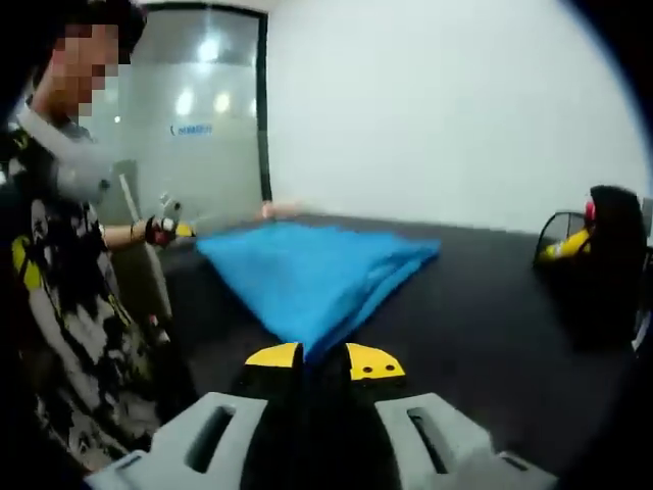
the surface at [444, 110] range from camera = 19.2 in
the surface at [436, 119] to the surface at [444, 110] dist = 1.7 in
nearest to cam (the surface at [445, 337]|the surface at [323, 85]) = The surface at [445, 337]
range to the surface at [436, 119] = 20.5 in
